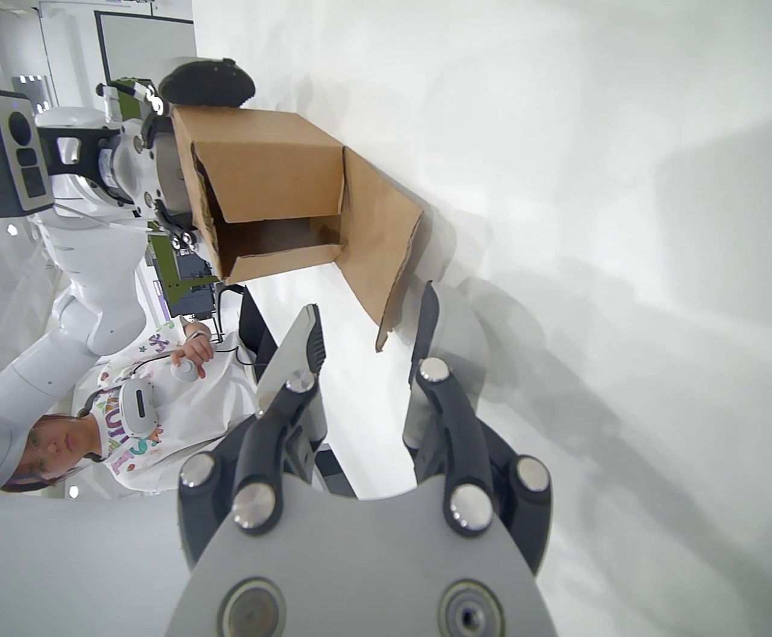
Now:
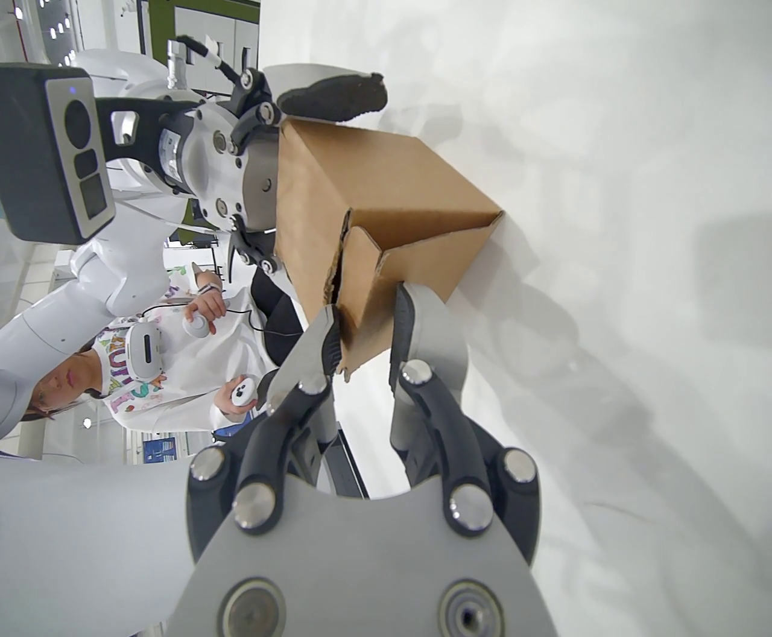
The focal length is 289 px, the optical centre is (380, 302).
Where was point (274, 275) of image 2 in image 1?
[201, 247]
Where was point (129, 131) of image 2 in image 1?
[75, 155]
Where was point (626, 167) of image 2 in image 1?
[384, 56]
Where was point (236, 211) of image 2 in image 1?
[157, 196]
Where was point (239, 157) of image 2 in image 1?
[150, 149]
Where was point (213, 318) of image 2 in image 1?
[201, 361]
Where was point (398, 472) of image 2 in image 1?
[362, 434]
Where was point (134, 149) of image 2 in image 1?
[79, 167]
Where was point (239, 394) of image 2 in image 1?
hidden
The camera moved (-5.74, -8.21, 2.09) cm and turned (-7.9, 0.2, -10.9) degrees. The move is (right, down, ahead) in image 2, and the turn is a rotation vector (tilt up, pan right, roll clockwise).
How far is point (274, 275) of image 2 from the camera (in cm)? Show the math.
Match in image 1: (201, 247)
Lens distortion: small
With the camera's turn undone = (201, 247) rotated by (7.9, -0.2, 10.9) degrees = (210, 169)
Parallax in y = 169 - 275 = -106 px
Pixels from centre = 169 - 302 = -133 px
Depth = (focal length × move down - pixels from centre × move ahead) / parallax = (289 × (-8.21) - (-133) × 2.09) / (-106) = (-2372.69 - (-277.97)) / (-106) = -2094.72 / (-106) = 19.8 cm
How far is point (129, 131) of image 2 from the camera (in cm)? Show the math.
Match in image 1: (75, 155)
Lens distortion: too large to triangulate
Depth ≈ 16.0 cm
